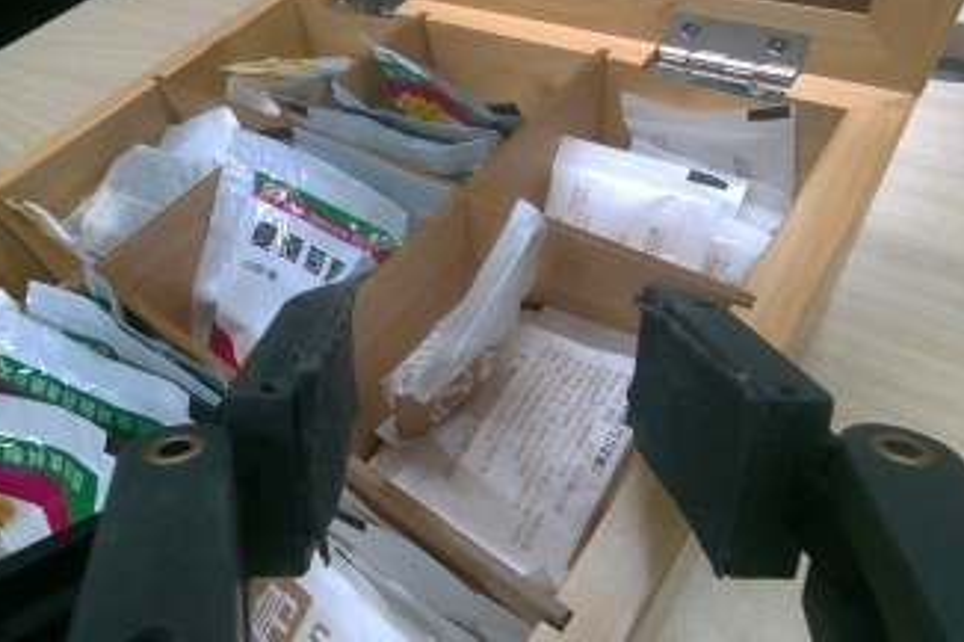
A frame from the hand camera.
Report the longest visible dimension of the shiny hinge at (731, 57). Measure in centimetres. No need to be exact. Answer in JSON. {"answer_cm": 4}
Depth check: which is nearer the camera, the white packet at (445, 368) or the shiny hinge at (731, 57)? Answer in JSON. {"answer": "white packet"}
Planning a pinch grasp on the shiny hinge at (731, 57): how wide is it? Measure in centimetres. No need to be exact. Answer in JSON. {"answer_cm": 2}
